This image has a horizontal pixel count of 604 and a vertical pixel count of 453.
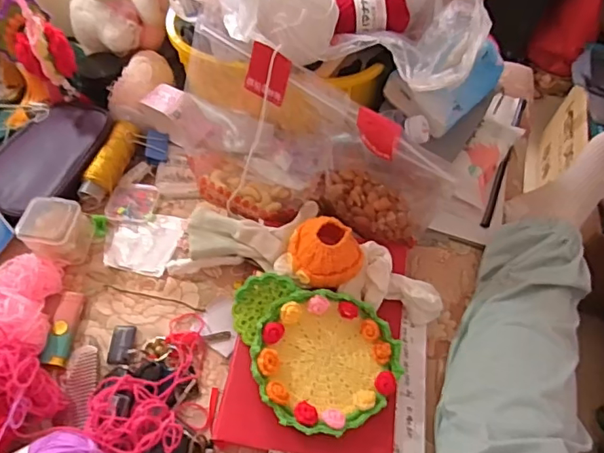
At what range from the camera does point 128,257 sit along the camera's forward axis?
593 mm

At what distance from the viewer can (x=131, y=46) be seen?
709 millimetres

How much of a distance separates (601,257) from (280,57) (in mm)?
927

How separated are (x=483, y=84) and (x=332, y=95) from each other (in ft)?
0.899

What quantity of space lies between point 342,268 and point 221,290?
0.480ft

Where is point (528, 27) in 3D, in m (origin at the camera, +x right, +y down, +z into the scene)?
(0.684, -0.601, 1.547)

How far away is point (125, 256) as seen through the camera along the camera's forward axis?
1.935 feet

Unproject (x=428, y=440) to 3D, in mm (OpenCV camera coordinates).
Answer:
(130, 220, 527)

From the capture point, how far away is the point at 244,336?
54.5cm

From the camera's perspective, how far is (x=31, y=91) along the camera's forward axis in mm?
754

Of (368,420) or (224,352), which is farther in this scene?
(224,352)

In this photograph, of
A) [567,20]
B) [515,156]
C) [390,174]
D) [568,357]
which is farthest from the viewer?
[567,20]

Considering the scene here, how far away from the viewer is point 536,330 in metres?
0.536

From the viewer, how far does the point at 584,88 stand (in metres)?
1.248

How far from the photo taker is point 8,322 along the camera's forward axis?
51.1 centimetres

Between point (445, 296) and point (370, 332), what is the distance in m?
0.132

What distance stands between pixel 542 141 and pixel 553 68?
261 mm

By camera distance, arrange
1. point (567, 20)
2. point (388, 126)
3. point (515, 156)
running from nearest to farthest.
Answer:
1. point (388, 126)
2. point (515, 156)
3. point (567, 20)

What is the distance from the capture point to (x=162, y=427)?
489mm

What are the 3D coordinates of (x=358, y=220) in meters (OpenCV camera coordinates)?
(0.068, -0.008, 0.620)

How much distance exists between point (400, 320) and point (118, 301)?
12.59 inches

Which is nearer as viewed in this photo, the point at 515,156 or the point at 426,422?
the point at 426,422

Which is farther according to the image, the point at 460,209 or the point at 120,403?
the point at 460,209
